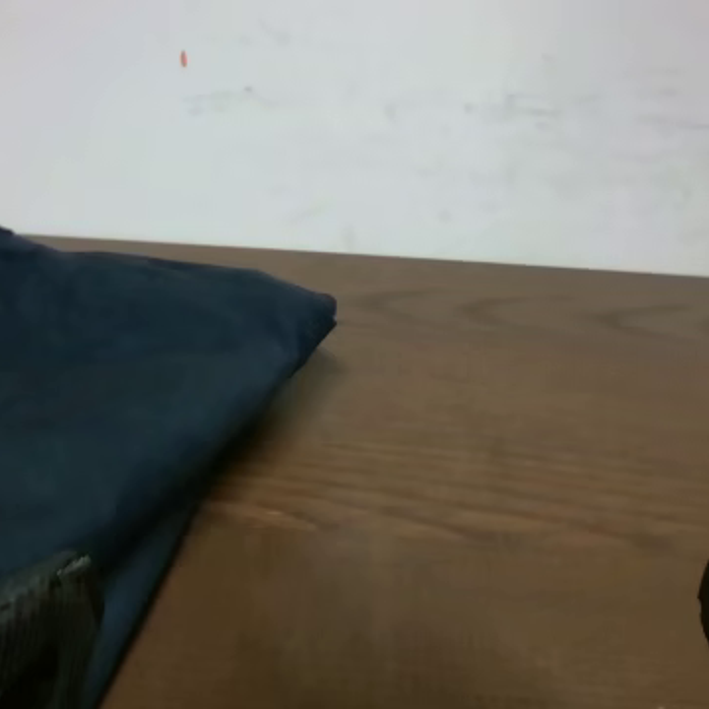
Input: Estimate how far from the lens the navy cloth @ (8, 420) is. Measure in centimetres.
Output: 26.0 cm
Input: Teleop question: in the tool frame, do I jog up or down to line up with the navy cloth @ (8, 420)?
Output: down
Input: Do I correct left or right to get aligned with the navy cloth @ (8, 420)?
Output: left
